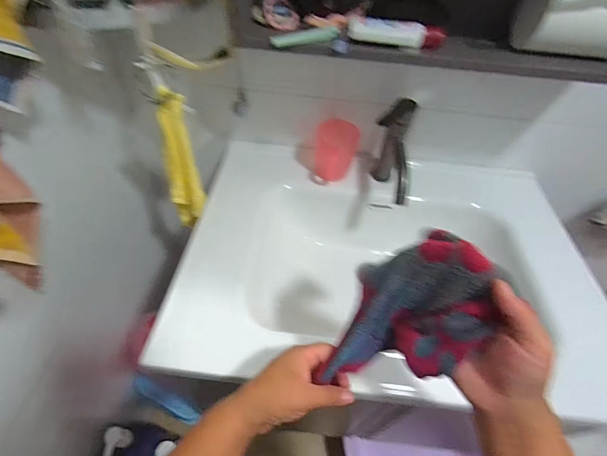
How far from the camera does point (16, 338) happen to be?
49.7 centimetres

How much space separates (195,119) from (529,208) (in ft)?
2.35

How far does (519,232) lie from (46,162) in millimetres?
931

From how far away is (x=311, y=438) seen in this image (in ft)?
3.52

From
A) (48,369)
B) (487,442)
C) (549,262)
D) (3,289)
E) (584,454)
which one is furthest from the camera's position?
(584,454)

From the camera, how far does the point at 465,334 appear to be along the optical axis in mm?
289

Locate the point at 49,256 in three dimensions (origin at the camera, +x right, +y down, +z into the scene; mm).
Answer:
(-440, 49, 540)

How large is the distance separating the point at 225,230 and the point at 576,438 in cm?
155.8

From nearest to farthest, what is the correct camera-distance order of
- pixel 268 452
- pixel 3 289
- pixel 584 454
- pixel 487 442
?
pixel 487 442
pixel 3 289
pixel 268 452
pixel 584 454

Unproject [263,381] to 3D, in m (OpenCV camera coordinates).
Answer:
(-0.042, 0.159, 0.330)

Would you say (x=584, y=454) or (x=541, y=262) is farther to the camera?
(x=584, y=454)

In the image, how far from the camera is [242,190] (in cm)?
63.1

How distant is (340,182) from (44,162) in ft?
1.75

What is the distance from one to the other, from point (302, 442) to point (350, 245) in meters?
0.77

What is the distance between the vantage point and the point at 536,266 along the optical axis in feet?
2.23

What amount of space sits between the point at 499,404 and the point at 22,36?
606 mm

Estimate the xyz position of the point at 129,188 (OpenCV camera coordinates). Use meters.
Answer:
(-0.420, -0.096, 0.754)

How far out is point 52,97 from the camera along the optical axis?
0.48 meters

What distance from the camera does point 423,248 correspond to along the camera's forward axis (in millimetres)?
294

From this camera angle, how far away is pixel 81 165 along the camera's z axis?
584 millimetres

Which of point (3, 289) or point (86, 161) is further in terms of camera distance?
point (86, 161)

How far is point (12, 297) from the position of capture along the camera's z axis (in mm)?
485

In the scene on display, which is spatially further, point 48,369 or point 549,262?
point 549,262
